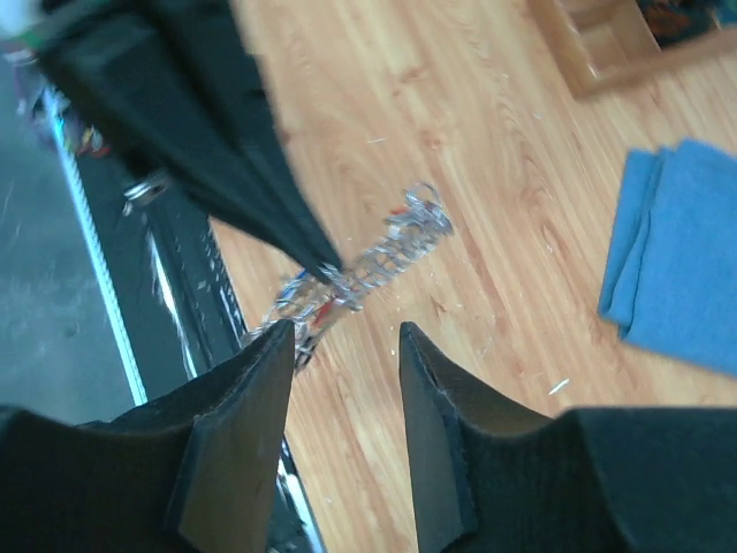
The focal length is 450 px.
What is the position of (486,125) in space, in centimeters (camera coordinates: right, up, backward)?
(14.7, 17.9, -53.9)

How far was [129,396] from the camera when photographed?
0.46m

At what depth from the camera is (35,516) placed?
0.121ft

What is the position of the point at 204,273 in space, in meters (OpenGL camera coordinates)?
(-0.175, 0.000, -0.487)

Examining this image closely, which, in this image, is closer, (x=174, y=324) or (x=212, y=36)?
(x=212, y=36)

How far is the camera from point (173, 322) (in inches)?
18.67

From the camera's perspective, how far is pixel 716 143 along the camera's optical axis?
0.55m

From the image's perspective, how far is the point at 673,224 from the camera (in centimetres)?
51.2

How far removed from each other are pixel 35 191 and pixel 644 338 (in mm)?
687

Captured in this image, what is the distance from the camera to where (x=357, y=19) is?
553mm

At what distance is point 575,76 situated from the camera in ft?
1.75

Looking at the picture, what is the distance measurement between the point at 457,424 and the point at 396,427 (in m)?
0.43

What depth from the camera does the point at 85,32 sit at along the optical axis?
0.12 m

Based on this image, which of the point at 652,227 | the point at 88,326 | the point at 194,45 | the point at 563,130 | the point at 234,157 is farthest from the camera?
the point at 563,130

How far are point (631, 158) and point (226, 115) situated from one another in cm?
54.2

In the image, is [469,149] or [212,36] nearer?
[212,36]

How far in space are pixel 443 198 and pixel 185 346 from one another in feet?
1.07
